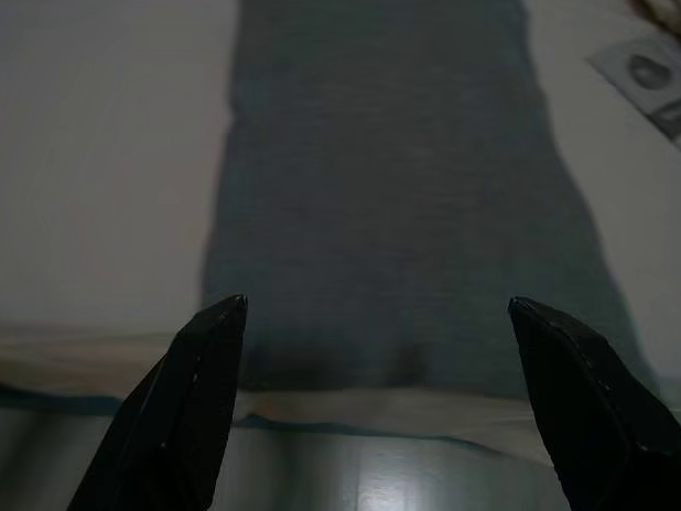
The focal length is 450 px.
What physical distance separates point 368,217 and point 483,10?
0.255m

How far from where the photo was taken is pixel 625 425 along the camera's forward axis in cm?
6.8

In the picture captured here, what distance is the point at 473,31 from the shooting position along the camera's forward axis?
381 millimetres

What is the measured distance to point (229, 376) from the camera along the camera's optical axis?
0.316ft

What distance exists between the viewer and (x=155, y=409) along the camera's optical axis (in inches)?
2.82

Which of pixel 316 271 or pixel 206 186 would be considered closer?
pixel 316 271

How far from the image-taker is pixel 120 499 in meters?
0.061

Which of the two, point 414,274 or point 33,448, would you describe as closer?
point 414,274

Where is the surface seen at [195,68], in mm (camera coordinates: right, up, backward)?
(-146, 188, -447)

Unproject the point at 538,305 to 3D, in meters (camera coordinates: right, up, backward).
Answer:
(0.047, -0.012, -0.105)

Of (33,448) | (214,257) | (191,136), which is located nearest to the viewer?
(214,257)

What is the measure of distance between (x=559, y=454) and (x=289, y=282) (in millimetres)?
193

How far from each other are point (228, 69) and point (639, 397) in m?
0.453

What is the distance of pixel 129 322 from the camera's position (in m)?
0.322

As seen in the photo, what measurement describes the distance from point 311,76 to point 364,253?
165 mm

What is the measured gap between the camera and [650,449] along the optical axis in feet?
0.210

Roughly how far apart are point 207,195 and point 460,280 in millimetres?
214

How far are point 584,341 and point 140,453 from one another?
0.079 metres

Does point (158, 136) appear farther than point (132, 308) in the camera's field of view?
Yes

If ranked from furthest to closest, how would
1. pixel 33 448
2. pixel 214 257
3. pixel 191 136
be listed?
pixel 33 448, pixel 191 136, pixel 214 257

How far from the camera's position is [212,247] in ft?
1.094

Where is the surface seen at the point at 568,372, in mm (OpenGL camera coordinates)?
(43, -22, -84)

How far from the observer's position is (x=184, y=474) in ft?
0.232
